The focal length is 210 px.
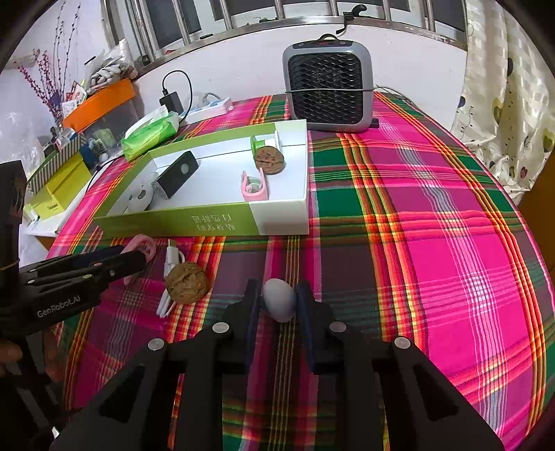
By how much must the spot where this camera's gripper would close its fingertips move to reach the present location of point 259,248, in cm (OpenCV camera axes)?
(-1.3, -2.5, 3.1)

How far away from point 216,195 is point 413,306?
20.0cm

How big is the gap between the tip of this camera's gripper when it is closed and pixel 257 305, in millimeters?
31

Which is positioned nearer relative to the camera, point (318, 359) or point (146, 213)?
point (318, 359)

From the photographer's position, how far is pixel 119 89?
40.0cm

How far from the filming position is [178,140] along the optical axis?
0.363 m

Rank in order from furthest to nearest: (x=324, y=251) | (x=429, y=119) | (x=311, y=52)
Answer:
(x=429, y=119) → (x=311, y=52) → (x=324, y=251)

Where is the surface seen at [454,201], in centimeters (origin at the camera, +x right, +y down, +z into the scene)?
(17.5, -3.1, 15.2)

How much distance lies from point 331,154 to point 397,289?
6.62 inches

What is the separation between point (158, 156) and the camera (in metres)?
0.277

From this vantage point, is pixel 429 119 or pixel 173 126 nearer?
pixel 429 119

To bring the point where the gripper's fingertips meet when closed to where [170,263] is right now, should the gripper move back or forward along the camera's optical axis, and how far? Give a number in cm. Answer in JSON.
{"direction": "forward", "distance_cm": 1.9}

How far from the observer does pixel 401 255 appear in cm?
13.3

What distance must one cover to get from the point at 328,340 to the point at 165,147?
0.311 meters

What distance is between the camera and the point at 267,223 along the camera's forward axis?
15.4cm

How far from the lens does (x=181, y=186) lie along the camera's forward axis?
239 mm

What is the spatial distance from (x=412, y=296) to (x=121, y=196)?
326 mm

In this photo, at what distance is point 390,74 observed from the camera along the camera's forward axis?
0.386 metres

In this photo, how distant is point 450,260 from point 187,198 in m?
0.256

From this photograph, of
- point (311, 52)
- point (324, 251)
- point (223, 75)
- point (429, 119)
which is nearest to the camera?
point (324, 251)

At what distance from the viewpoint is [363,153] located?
0.220 metres

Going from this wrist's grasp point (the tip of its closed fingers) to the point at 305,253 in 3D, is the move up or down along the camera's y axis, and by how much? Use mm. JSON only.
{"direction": "up", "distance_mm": 22}

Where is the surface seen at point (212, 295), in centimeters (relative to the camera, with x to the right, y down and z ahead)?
(-4.4, 4.4, 14.0)

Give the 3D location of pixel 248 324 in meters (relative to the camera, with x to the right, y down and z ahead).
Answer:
(-0.011, 0.038, 0.083)

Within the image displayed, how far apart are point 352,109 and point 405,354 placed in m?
0.264

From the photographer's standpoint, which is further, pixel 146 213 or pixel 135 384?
pixel 146 213

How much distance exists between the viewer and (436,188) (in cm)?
16.8
